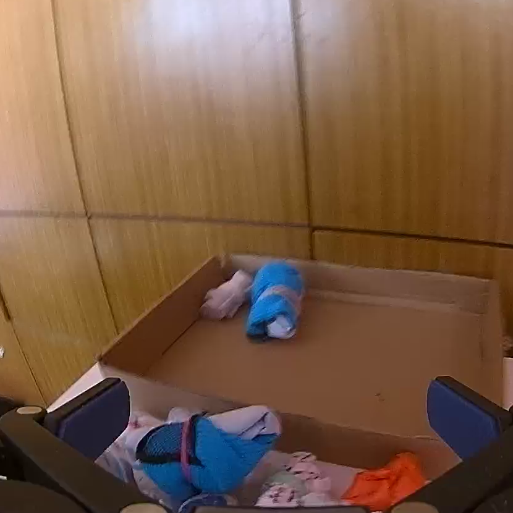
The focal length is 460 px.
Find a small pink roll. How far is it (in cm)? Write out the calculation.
Location: (224, 296)
Endpoints: (201, 317), (250, 282)
Apparent span = sqrt((250 - 201)**2 + (317 - 282)**2) = 60 px
Actual span ~ 6.3 cm
Depth = focal length * actual span / apparent span = 460 * 6.3 / 60 = 48.3 cm
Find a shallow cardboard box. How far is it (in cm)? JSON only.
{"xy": [343, 348], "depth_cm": 41.4}
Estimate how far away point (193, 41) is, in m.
0.396
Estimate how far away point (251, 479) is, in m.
0.302
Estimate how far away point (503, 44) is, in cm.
31.5
